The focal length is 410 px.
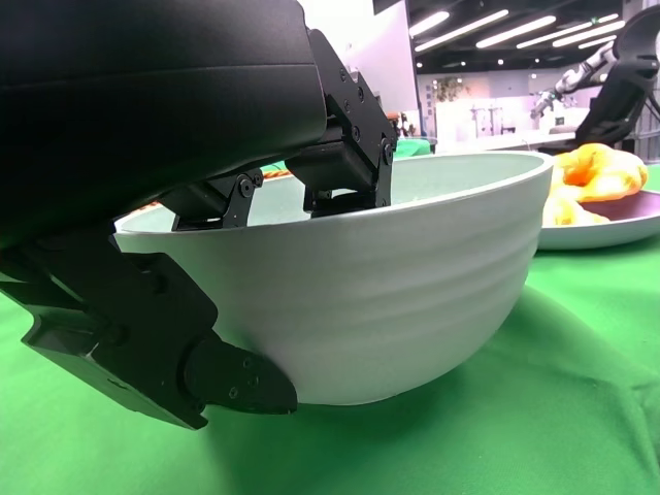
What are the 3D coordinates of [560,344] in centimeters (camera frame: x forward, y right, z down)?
(20.2, 11.3, 4.9)

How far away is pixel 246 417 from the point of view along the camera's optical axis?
0.596ft

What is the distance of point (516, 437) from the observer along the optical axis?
0.148 meters

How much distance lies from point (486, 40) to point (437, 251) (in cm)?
565.3

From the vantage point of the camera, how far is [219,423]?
0.592 ft

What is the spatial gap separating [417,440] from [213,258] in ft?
0.337

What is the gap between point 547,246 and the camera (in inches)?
13.13

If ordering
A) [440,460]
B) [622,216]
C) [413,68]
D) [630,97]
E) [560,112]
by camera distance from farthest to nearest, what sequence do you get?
1. [560,112]
2. [630,97]
3. [413,68]
4. [622,216]
5. [440,460]

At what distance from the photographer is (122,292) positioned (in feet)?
0.290

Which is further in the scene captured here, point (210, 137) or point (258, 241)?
point (258, 241)

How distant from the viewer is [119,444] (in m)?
0.175

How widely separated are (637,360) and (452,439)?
10.2cm

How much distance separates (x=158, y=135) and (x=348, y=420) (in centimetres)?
14.2

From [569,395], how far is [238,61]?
174mm

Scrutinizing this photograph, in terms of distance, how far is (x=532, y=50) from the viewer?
15.690ft

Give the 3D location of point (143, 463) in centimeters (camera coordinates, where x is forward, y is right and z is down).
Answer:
(16.2, -7.8, 8.7)

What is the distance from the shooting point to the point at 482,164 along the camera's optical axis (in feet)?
0.883

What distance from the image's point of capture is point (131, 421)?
191 millimetres

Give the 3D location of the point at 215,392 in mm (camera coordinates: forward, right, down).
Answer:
(109, -33, 39)

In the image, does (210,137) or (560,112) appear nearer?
(210,137)

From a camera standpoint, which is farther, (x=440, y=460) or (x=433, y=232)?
(x=440, y=460)

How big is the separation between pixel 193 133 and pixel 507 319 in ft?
0.705

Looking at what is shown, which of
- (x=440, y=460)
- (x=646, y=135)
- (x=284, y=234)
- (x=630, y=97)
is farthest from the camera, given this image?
(x=646, y=135)
